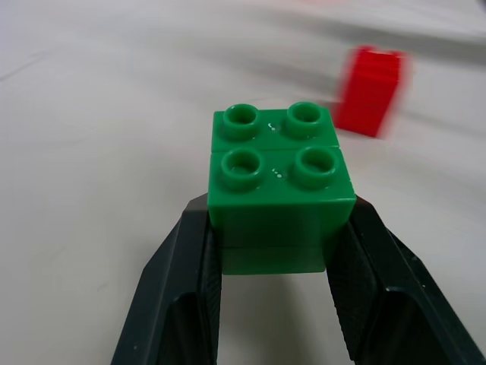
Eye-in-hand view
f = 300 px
Would the red cube near (370, 90) make it through a 3 inches-wide passage? Return a boolean.
Answer: True
Please tell me how long the red cube near (370, 90) is. (Unit: inches) Reply in plain English.
Answer: Judging from the image, the red cube near (370, 90) is about 1.9 inches long.
Please report the distance between the lens and the green cube near (277, 185). (Unit: inches) Reply in plain English.
Answer: In this image, the depth of the green cube near (277, 185) is roughly 2.8 inches.
